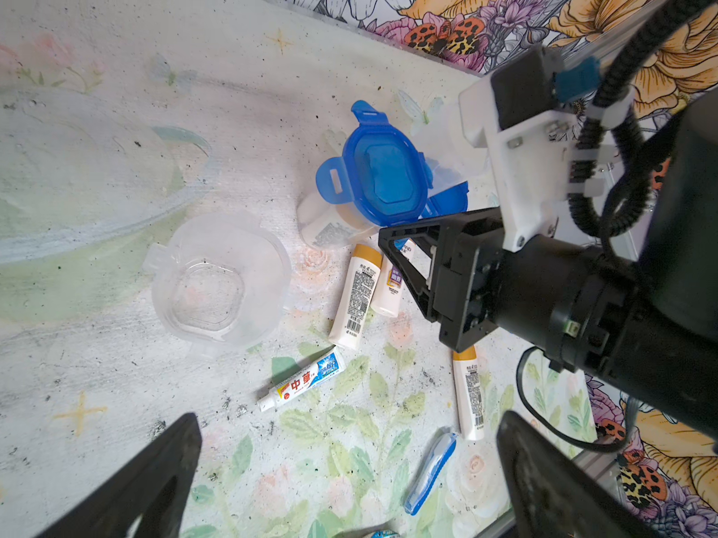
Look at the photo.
From where this photo was taken, how far away is pixel [101, 100] in cm?

27.5 centimeters.

In this picture, how far from the camera is pixel [158, 187] in cm?

29.0 centimeters.

Need depth of pixel [138, 462] from the camera. Answer in cm.

7.3 centimeters.

what depth is pixel [309, 130] at
Answer in cm.

38.7 centimeters.

What's the additional depth of pixel [236, 114] compared with pixel [612, 92] in cm?

21.4 centimeters.

Give an estimate of the distance between pixel [138, 462] and pixel [236, 114]. Answer in cm.

35.1 centimeters.

Distance between pixel [101, 100] and pixel [242, 378] please
Answer in cm.

28.4 centimeters.

